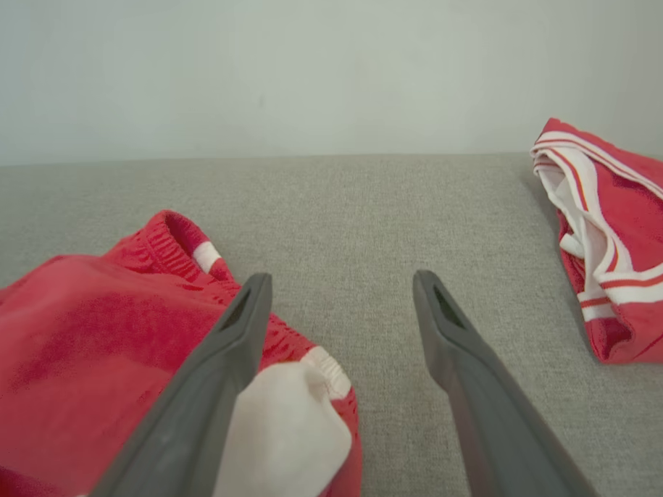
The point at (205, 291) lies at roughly 197 mm from the camera.
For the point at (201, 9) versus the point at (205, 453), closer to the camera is the point at (205, 453).
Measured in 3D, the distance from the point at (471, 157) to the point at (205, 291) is 277 mm.
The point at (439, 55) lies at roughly 445 mm from the camera.
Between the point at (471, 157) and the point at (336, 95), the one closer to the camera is the point at (471, 157).
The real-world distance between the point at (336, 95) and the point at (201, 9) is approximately 187 mm.
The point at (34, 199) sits 335 mm from the camera.
